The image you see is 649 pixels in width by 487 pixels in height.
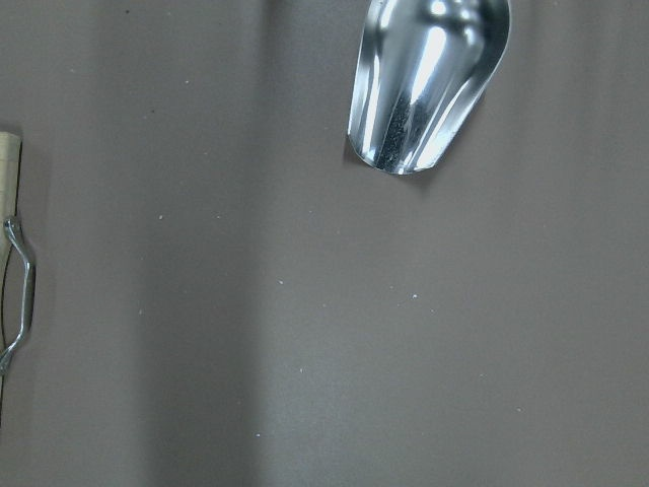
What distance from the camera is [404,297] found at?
0.361 m

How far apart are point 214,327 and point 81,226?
4.94 inches

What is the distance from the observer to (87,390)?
35.8cm

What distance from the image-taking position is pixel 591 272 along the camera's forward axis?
36.3 cm

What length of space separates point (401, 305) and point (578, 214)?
0.505ft

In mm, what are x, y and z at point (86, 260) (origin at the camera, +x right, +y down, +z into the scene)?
(-181, 14, 355)

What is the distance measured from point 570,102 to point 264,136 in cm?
23.6

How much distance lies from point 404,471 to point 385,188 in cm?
22.1

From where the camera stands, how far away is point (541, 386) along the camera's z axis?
366mm

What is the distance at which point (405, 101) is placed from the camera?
334 millimetres

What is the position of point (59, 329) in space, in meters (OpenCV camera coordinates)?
(-0.203, 0.066, 0.356)

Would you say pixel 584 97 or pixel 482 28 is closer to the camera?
pixel 482 28

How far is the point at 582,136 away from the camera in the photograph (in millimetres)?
360

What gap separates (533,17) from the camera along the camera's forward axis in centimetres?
35.6

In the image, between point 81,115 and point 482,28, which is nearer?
point 482,28

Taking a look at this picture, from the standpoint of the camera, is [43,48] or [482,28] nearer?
[482,28]

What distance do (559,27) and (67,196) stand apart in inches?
15.53

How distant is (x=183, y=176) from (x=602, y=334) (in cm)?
34.6

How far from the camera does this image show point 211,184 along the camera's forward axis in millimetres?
355

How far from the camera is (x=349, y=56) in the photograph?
1.164 feet

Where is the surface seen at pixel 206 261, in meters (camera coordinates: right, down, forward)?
(-0.091, 0.015, 0.357)
